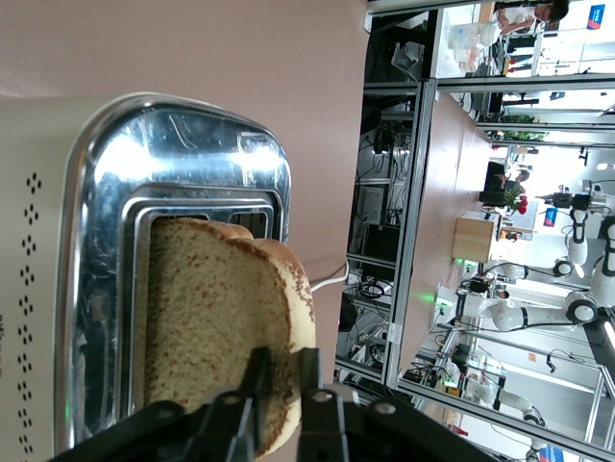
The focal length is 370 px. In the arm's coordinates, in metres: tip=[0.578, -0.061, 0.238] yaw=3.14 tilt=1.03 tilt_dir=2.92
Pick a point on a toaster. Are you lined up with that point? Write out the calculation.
Toaster: at (94, 168)
Where the gripper would land if lowered vertically: (28, 264)
Offset right in the image ~ -0.034 m (measured parallel to the ground, though from here the point appears right of the landing spot)
Offset up in the image ~ 0.088 m
Image right, in the arm's axes = (cos(yaw), sin(yaw)) = (cos(3.14), sin(3.14)) = (-1.000, 0.002)
Image up, in the arm's axes = (-sin(yaw), cos(yaw)) = (-0.002, -1.000)
Move = offset right * image right + offset up * image up = -0.034 * (-1.000, 0.002) + 0.088 * (-0.002, -1.000) = (0.034, -0.088) m
Goal = tip + move = (0.578, -0.061) + (0.034, -0.088) = (0.612, -0.149) m
Distance to move = sqrt(0.034**2 + (-0.088)**2) = 0.094 m
Lined up (within 0.02 m)? 0.094 >= 0.02, so no
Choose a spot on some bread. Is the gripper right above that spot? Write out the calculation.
Bread: at (229, 294)
Where the gripper would land if lowered vertically: (28, 264)
Offset right in the image ~ -0.009 m (measured parallel to the ground, though from here the point appears right of the landing spot)
Offset up in the image ~ 0.035 m (measured parallel to the ground, though from here the point appears below the landing spot)
Image right, in the arm's axes = (cos(yaw), sin(yaw)) = (cos(3.14), sin(3.14)) = (-1.000, 0.002)
Image up, in the arm's axes = (-sin(yaw), cos(yaw)) = (-0.002, -1.000)
Move = offset right * image right + offset up * image up = -0.009 * (-1.000, 0.002) + 0.035 * (-0.002, -1.000) = (0.009, -0.035) m
Goal = tip + move = (0.578, -0.061) + (0.009, -0.035) = (0.587, -0.096) m
Distance to move = sqrt(0.009**2 + (-0.035)**2) = 0.036 m
Lined up (within 0.02 m)? 0.036 >= 0.02, so no
